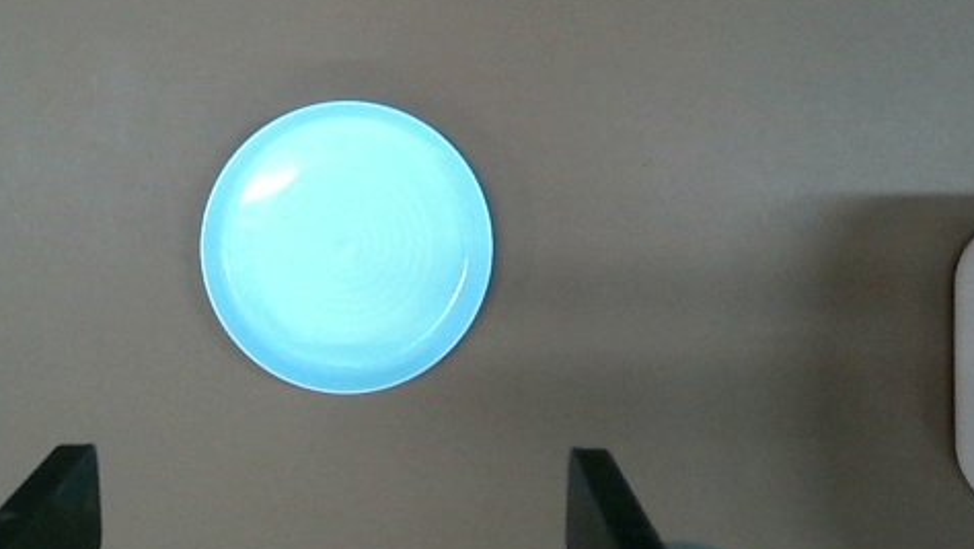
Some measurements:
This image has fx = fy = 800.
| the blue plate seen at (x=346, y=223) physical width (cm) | 18.5 |
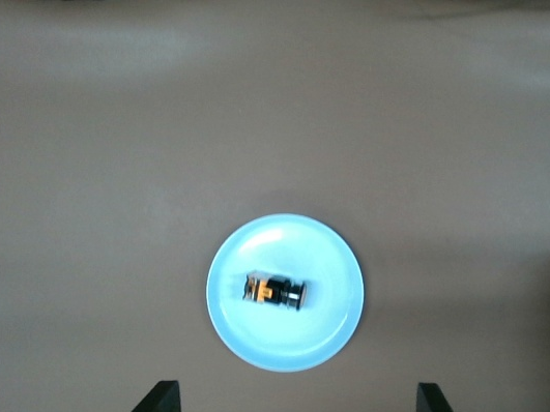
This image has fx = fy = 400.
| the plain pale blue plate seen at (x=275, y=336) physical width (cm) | 18.4 |
